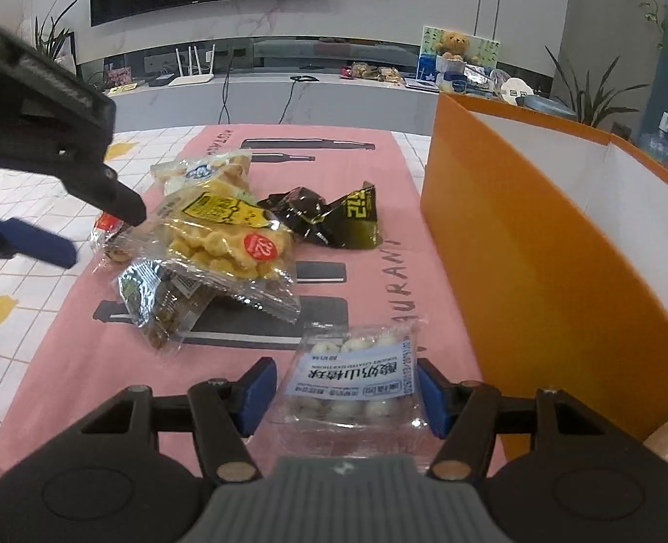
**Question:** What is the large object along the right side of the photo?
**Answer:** It is an open box with orange outer sides and a white inside.

**Question:** For this photo, is the surface at (412,205) or the white-ball packet at (355,380) closer to the camera?
**Answer:** the white-ball packet at (355,380)

**Question:** How much distance separates the camera from the surface at (111,77)? Roughly is fine. Spell it out.
**Answer:** fifty-nine inches

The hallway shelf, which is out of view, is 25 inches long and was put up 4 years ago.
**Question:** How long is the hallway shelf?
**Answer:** 25 inches

**Question:** what is distance between the surface at (268,84) and the white-ball packet at (355,380)
Roughly is fine. Spell it out.
**Answer:** fifty-eight inches

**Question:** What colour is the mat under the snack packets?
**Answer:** The mat is pink.

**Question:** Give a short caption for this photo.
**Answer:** Robot gripper closing around a wrapped snack

